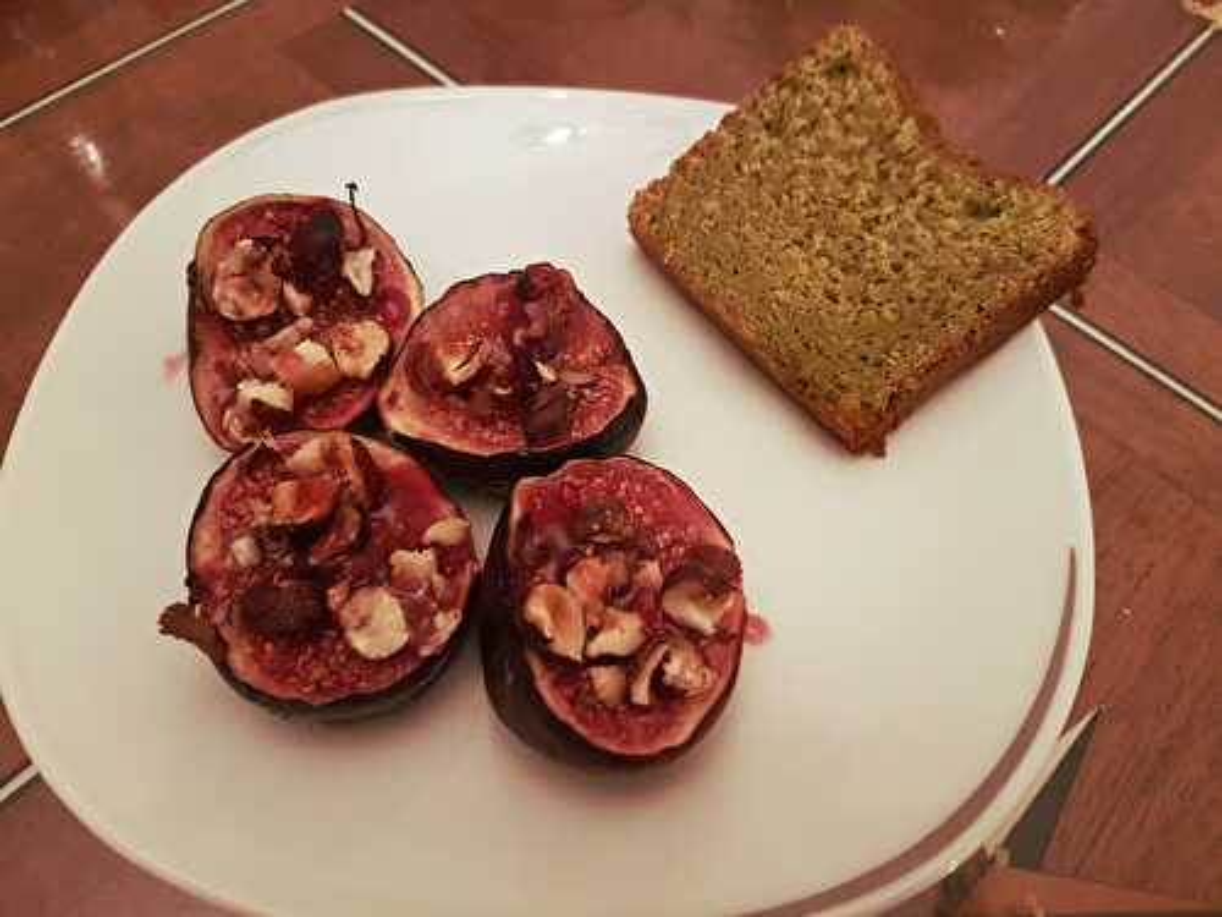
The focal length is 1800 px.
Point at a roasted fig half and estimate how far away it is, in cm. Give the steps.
Pixel: (326, 575)
Edges: (189, 548), (468, 602)
Size in the image = √((468 - 189)² + (602 - 548)²) = 284 px
Real size ≈ 4.9 cm
Depth = focal length · real size / size in the image = 1800 · 4.9 / 284 = 31.1 cm
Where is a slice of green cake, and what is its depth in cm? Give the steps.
Pixel: (854, 238)
Edges: (673, 169), (1044, 306)
Size in the image = √((1044 - 673)² + (306 - 169)²) = 395 px
Real size ≈ 8.2 cm
Depth = focal length · real size / size in the image = 1800 · 8.2 / 395 = 37.4 cm
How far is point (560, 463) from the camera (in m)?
0.337
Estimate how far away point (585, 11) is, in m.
0.493
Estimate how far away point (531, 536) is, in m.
0.315
